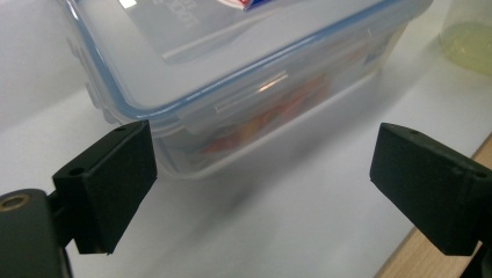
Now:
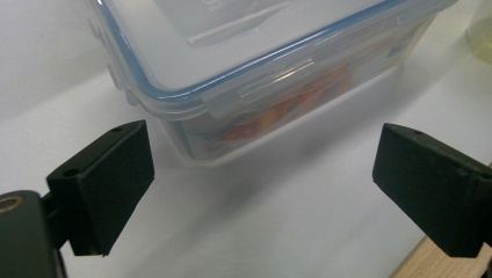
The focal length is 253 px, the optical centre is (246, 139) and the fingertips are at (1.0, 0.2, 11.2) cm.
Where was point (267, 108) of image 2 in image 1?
[246, 120]
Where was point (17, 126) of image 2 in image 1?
out of view
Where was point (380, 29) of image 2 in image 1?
[351, 41]
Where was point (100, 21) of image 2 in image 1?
[77, 38]
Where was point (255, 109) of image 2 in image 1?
[233, 122]
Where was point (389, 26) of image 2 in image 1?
[360, 37]
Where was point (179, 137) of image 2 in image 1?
[161, 152]
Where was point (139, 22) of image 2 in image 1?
[115, 39]
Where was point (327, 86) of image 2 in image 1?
[306, 95]
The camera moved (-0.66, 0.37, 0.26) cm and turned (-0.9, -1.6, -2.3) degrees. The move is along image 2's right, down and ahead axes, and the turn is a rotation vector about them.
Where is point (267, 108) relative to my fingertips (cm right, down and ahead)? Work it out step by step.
Same point in image 1: (246, 120)
Lens distortion: small
Without the rotation = (246, 120) rotated by (0.9, 1.6, 2.3) degrees = (254, 116)
Parallax in x = 254 - 267 = -13 px
Pixels from centre = 254 - 246 = 8 px
Depth = (focal length * move right - pixels from centre * move ahead) / parallax = (253 * (-0.66) - 8 * 0.26) / (-13) = (-166.98 - 2.08) / (-13) = -169.06 / (-13) = 13.0 cm
Right of the camera = (x - centre x) * depth / focal length = (267 - 246) * 13.0 / 253 = 1.1 cm
Down from the camera = (y - centre y) * depth / focal length = (108 - 139) * 13.0 / 253 = -1.6 cm
From the fingertips = (right, down, depth) - fingertips = (1.1, -1.6, 13.0) - (1.0, 0.2, 11.2) = (0.1, -1.8, 1.8) cm
Between the fingers? no
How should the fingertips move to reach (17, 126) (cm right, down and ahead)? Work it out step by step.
Same point in image 1: out of view, so can't triangulate
Depth ~ 17.1 cm
Right of the camera = (x - centre x) * depth / focal length = (17 - 246) * 17.1 / 253 = -15.5 cm
Down from the camera = (y - centre y) * depth / focal length = (126 - 139) * 17.1 / 253 = -0.9 cm
From the fingertips = (right, down, depth) - fingertips = (-15.5, -0.9, 17.1) - (1.0, 0.2, 11.2) = (-16.5, -1.1, 5.9) cm
Between the fingers? no
